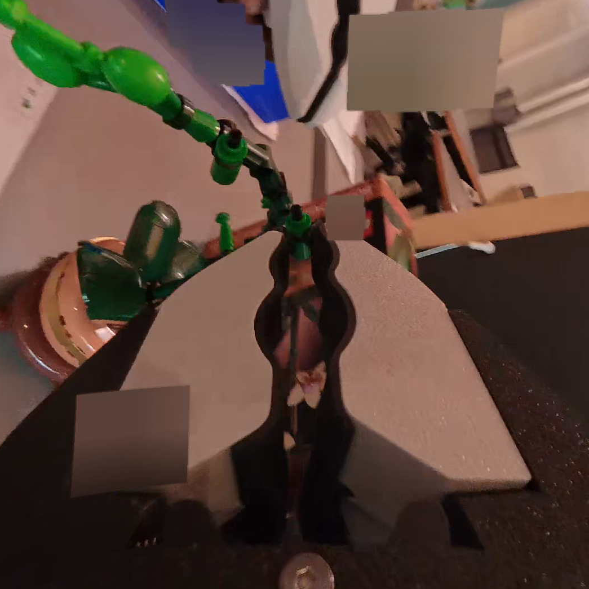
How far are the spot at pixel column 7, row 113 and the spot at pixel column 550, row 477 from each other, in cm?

Just about 36.5 centimetres.

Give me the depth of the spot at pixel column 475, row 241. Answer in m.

That's 0.444 metres.

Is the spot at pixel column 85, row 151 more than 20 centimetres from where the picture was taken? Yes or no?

yes

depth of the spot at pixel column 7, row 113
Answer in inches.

It's roughly 12.1 inches from the lens.

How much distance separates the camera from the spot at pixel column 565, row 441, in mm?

Somewhere near 69 millimetres.

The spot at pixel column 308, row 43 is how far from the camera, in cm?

Roughly 17.0 centimetres.

